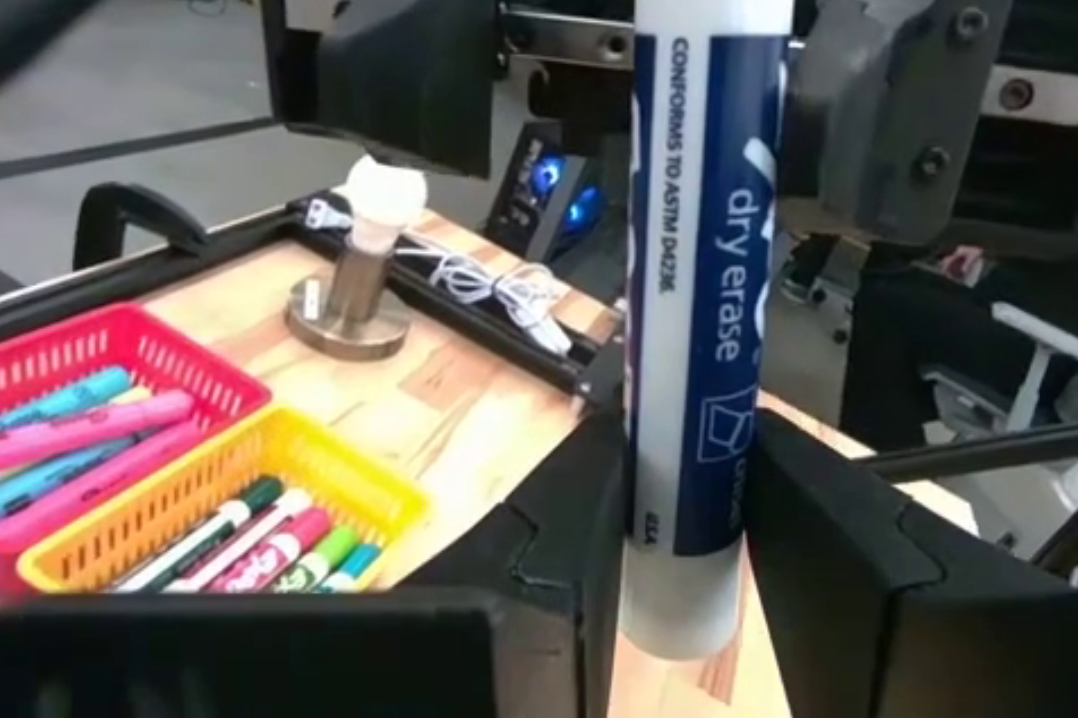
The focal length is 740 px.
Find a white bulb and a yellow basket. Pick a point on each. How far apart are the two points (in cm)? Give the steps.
White bulb: at (386, 191), depth ≈ 54.0 cm
Yellow basket: at (277, 445), depth ≈ 42.5 cm
Gap in the image plane ≈ 17.0 cm
Depth gap = 54.0 − 42.5 = 11.5 cm
Straight-line distance = √(gap in the image plane² + depth gap²) = √(17.0² + 11.5²) = 20.5 cm
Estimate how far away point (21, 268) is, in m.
1.722
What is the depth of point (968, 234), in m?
0.150
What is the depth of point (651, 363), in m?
0.089
